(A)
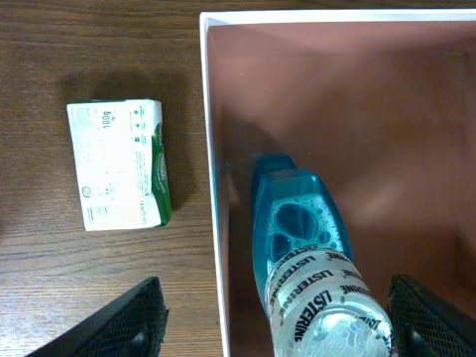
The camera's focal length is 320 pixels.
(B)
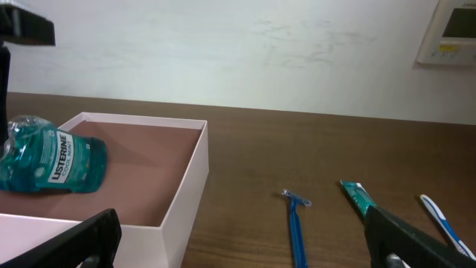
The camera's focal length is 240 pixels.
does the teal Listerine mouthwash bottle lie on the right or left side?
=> Left.
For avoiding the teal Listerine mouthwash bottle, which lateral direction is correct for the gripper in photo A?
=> Left.
